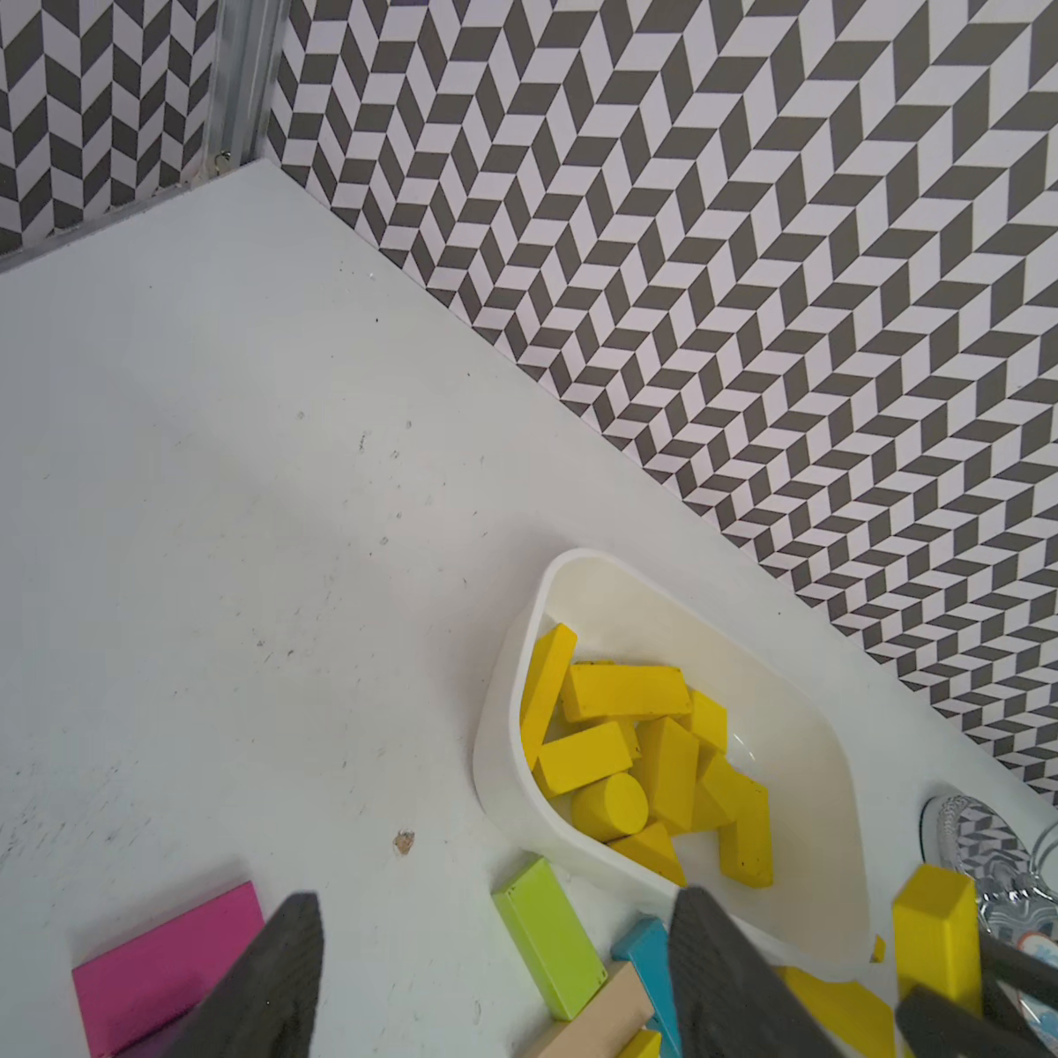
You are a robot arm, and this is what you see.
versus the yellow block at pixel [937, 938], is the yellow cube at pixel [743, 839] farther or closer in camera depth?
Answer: Farther
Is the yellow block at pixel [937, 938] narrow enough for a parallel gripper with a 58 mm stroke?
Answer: Yep
